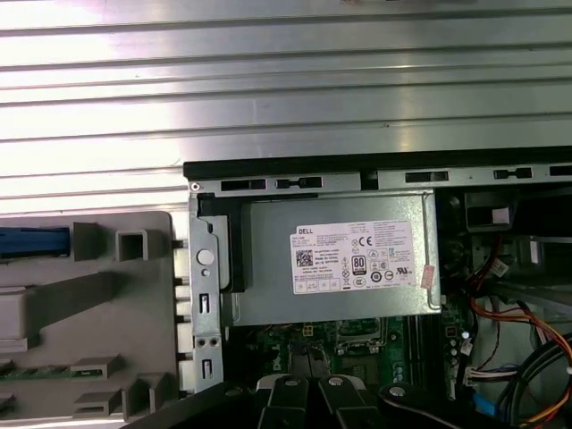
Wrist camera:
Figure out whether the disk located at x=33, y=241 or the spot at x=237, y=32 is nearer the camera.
disk located at x=33, y=241

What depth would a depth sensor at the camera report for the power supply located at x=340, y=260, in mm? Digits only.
221

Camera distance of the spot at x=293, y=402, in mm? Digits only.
98

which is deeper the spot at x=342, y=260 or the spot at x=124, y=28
spot at x=124, y=28

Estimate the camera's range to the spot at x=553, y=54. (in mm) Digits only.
393

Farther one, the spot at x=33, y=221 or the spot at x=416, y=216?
spot at x=33, y=221

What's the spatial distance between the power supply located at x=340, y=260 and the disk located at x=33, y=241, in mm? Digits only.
249

